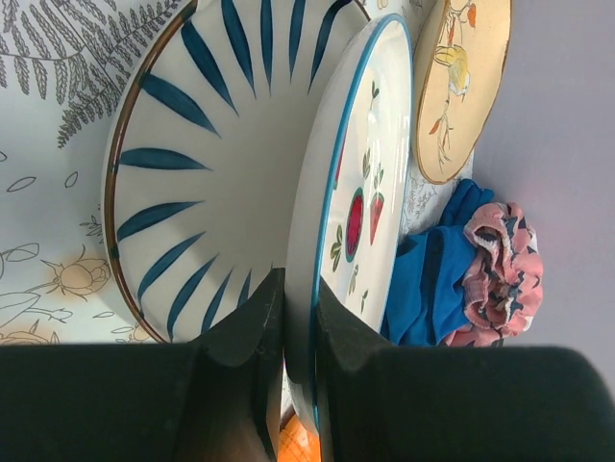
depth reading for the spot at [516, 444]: 2.8 cm
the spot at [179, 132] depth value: 15.4 cm
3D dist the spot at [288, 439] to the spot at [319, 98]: 27.0 cm
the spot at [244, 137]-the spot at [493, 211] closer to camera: the spot at [244, 137]
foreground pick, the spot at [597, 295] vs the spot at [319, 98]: the spot at [319, 98]
